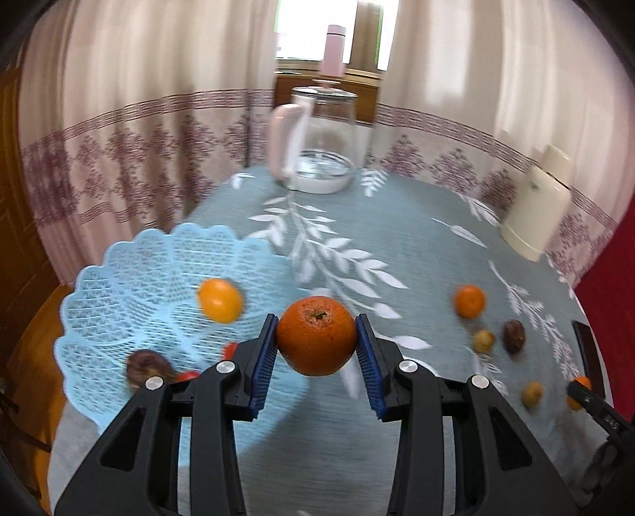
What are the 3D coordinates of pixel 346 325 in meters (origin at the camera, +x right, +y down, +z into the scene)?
(0.014, 0.029, 0.106)

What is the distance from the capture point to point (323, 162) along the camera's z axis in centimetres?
44.5

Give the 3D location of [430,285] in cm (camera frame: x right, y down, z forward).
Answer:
(14.5, 3.3, 28.2)

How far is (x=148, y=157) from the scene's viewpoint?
0.568 meters

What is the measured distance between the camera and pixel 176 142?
549 millimetres

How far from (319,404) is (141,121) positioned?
78.8 cm

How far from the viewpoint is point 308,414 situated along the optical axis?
0.160 meters

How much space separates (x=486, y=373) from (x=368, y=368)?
0.682 ft

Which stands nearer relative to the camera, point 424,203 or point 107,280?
point 107,280

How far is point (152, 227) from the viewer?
2.271 feet

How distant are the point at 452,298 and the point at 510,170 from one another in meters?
0.547

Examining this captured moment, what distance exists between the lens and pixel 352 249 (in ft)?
1.042

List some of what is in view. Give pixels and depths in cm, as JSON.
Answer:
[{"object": "stem-up orange", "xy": [316, 335], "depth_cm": 9.9}, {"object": "yellow-orange fruit", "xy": [220, 299], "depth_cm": 19.3}, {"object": "dark brown fruit", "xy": [147, 366], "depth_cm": 13.3}, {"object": "blue lattice basket", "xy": [118, 278], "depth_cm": 18.0}]

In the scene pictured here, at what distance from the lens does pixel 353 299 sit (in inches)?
10.06

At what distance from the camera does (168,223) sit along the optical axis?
739 millimetres

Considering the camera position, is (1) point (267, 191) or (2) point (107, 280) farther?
(1) point (267, 191)

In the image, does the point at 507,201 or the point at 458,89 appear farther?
the point at 507,201

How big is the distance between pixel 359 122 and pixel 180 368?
634 millimetres
